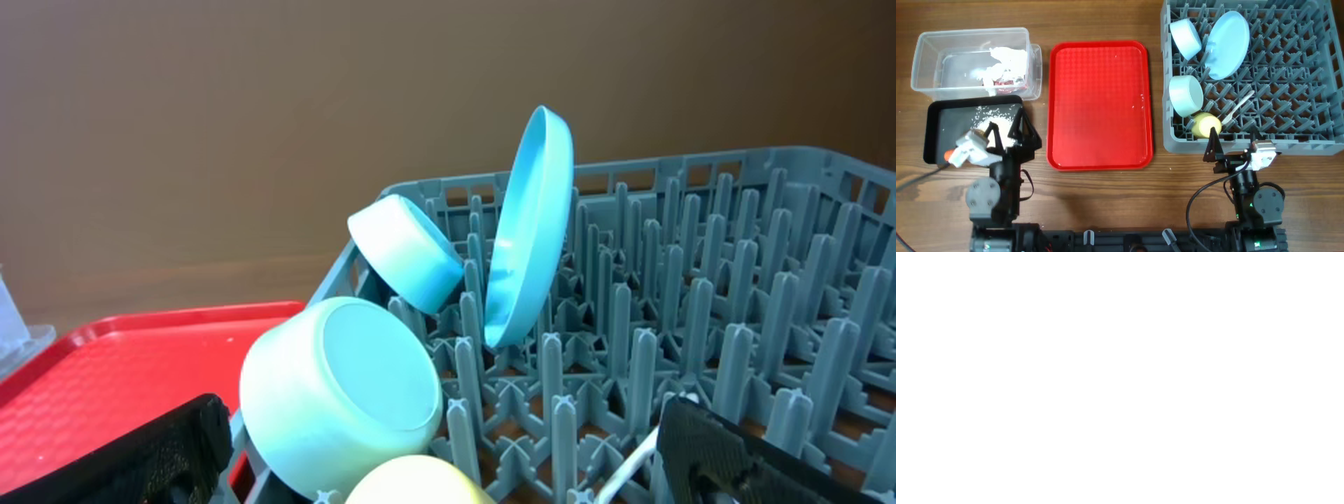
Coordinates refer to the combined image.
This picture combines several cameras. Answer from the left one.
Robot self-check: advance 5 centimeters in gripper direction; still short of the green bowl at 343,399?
Yes.

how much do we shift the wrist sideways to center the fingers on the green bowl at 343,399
Left by 4.8 centimeters.

